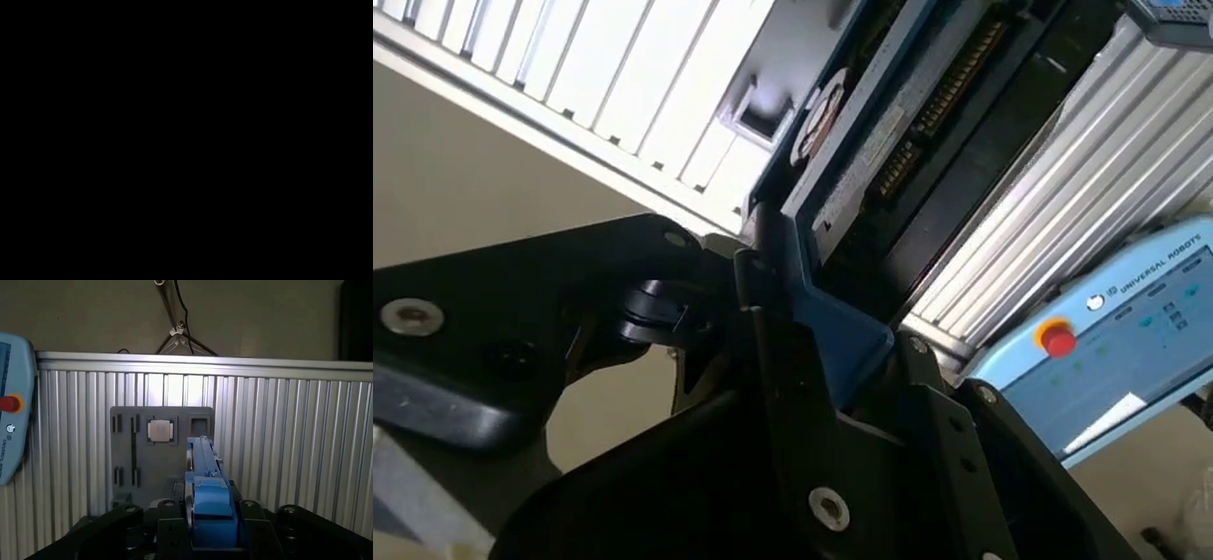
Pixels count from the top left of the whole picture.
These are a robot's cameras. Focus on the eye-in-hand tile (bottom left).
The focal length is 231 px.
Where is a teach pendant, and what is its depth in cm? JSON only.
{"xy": [11, 414], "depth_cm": 43.3}
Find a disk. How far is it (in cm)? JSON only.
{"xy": [203, 461], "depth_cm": 17.6}
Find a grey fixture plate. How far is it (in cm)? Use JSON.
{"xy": [125, 455], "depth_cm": 46.8}
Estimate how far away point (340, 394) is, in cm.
44.6
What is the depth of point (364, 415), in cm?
44.9
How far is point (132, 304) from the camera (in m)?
1.251
